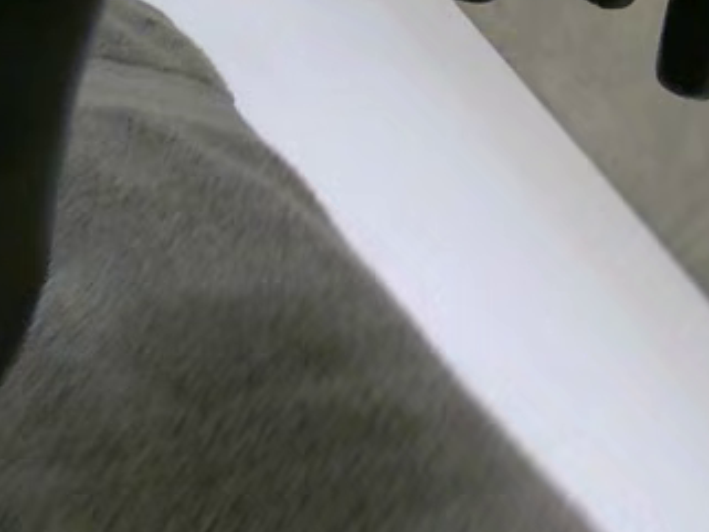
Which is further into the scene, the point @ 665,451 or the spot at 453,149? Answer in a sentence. The spot at 453,149 sits farther back.
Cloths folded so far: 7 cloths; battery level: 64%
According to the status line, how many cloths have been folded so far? So far, 7 cloths have been folded.
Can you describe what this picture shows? It is a blurry close-up of soft grey fabric beside a plain white surface, with a grey-beige area in one corner and dark shapes at the edges.
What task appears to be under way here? It may be handling or folding a piece of cloth, though the photo alone doesn't make the task certain.
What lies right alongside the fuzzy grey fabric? A smooth white surface lies right next to the fabric.
